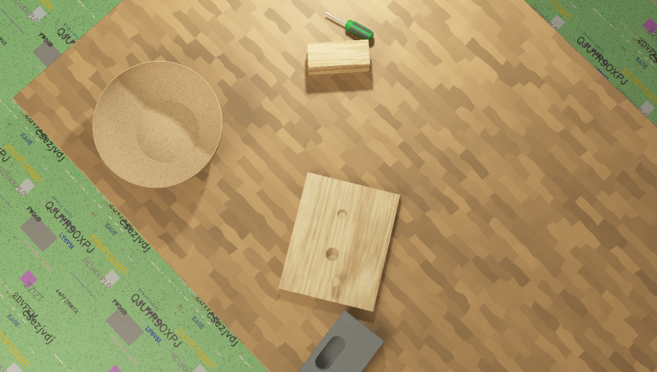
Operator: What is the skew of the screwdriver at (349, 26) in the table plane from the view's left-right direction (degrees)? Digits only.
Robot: 29
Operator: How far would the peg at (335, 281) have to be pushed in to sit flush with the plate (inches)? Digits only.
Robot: 0.4
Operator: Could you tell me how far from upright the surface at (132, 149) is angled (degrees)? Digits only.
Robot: 60
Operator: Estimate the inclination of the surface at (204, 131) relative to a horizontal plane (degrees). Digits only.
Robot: 29
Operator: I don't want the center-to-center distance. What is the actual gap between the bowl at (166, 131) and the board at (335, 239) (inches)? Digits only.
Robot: 6.0
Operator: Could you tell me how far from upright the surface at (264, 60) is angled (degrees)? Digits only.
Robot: 90
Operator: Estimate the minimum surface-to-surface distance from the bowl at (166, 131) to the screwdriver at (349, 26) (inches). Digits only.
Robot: 9.5
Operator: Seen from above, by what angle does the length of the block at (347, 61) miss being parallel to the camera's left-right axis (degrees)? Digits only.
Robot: 4
